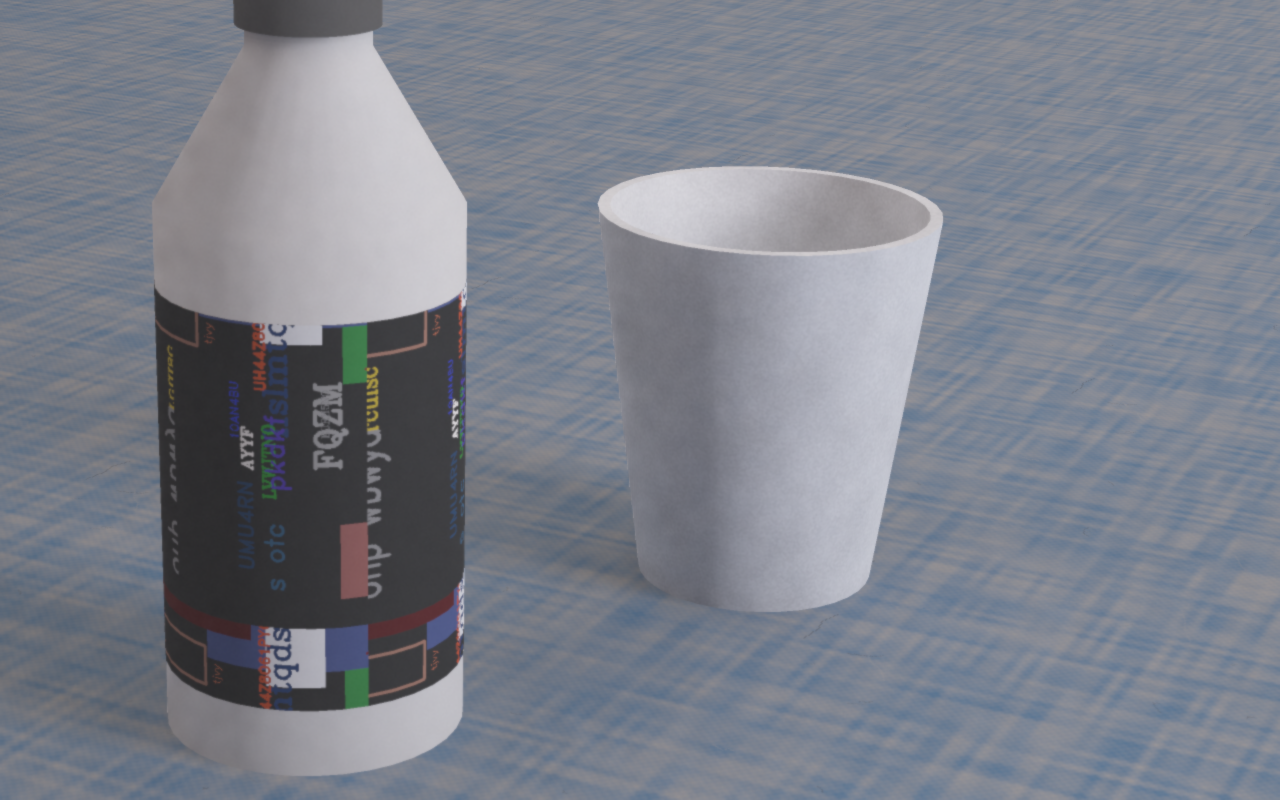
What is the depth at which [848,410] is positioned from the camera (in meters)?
0.63

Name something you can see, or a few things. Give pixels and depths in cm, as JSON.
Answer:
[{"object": "cup", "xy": [763, 373], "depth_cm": 62.2}]

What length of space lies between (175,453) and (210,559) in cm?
2.3

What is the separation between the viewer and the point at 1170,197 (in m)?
1.05

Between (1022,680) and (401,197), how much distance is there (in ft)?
0.63

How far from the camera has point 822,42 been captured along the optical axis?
131.8 centimetres

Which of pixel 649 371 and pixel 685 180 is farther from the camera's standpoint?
pixel 685 180

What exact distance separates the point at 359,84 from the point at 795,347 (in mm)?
135

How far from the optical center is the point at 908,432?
778 millimetres

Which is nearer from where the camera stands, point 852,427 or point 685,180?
point 852,427

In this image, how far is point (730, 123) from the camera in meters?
1.15

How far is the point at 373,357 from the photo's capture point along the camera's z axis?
1.760 feet

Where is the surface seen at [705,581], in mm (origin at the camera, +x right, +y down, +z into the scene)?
(16, 44, 651)

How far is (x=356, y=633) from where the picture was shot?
554 millimetres

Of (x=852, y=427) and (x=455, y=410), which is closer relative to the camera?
(x=455, y=410)

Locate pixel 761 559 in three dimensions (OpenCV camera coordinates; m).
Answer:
(0.029, 0.038, 0.644)

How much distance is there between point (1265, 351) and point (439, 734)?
38.5 cm

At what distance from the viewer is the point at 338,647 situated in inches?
21.80
